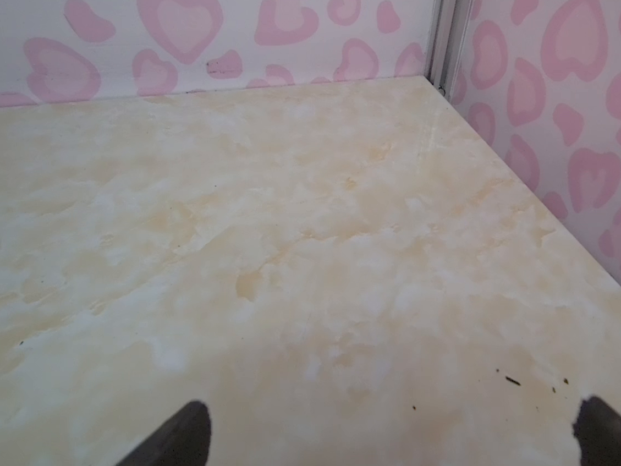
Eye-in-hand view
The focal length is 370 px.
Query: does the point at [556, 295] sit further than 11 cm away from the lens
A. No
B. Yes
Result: B. Yes
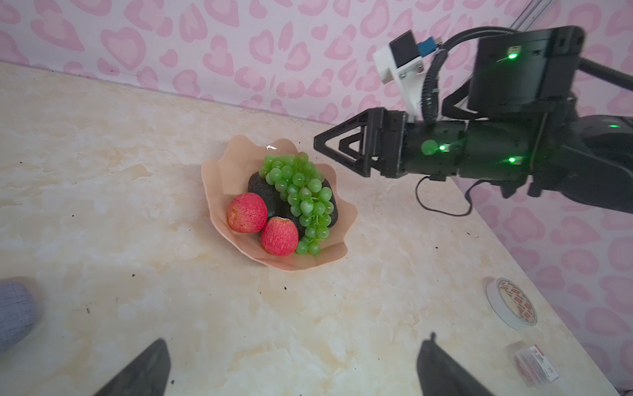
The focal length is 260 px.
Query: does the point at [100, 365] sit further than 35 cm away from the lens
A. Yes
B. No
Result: B. No
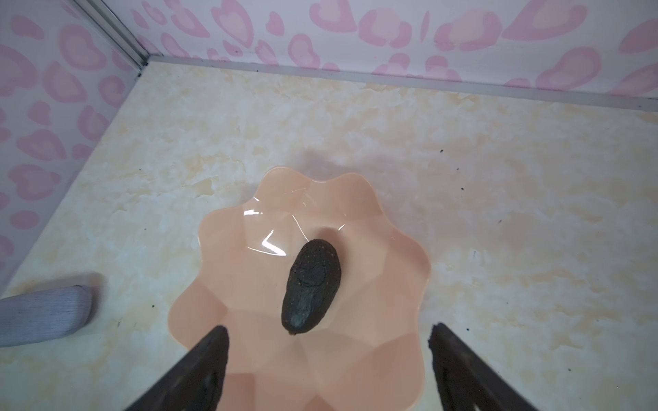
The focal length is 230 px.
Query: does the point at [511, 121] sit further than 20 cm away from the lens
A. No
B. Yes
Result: B. Yes
